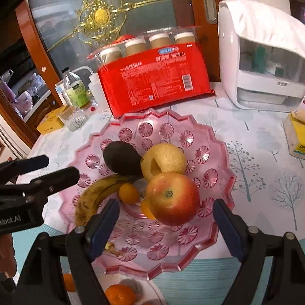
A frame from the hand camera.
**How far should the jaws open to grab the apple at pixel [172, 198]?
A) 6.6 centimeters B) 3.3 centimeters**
A

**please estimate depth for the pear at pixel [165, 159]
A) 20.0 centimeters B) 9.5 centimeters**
A

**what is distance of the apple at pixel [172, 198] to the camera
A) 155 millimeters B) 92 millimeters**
A

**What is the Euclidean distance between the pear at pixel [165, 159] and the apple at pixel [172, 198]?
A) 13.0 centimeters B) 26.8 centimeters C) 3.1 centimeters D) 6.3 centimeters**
D

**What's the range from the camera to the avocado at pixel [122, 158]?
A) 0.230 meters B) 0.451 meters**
A

